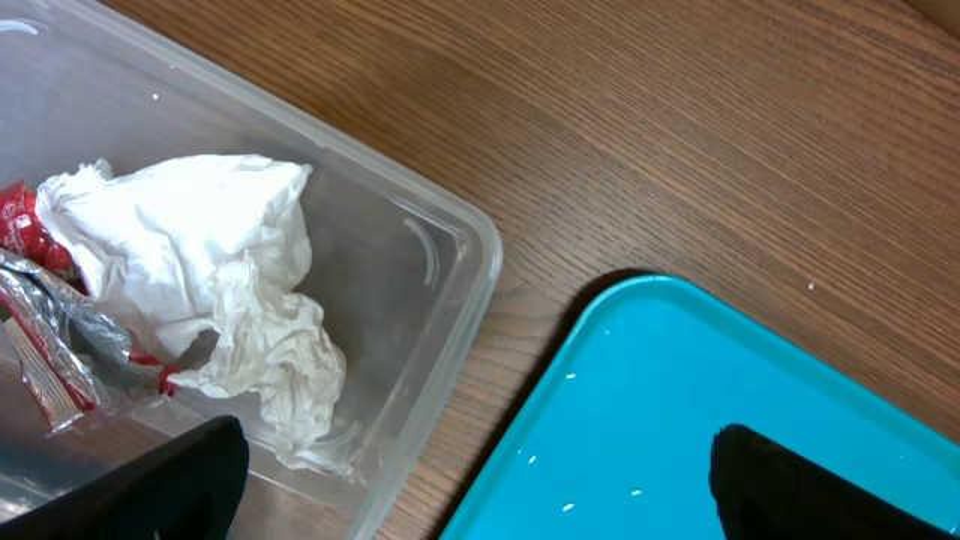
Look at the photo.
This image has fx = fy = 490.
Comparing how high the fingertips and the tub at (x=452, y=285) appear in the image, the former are lower.
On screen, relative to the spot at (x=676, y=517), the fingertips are higher.
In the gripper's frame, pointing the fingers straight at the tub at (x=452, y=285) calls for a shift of 1.6 centimeters left and 5.8 centimeters down.
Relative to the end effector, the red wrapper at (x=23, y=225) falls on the left.
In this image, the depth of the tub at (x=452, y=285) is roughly 27.9 centimeters.
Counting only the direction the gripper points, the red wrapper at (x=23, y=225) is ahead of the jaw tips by 14.4 centimeters.
